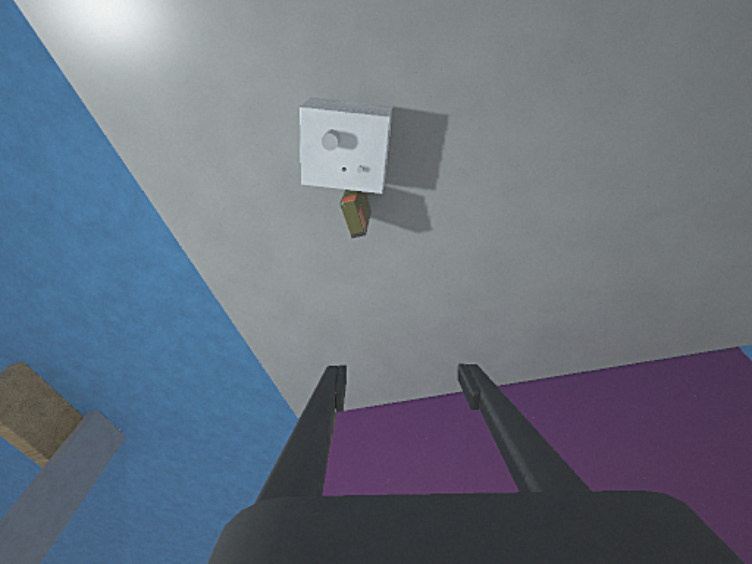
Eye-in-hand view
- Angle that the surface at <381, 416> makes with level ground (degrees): 90°
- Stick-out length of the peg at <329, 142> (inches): 0.6 inches
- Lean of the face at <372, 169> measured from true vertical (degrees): 90°
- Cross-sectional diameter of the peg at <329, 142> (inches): 0.6 inches
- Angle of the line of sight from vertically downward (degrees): 34°
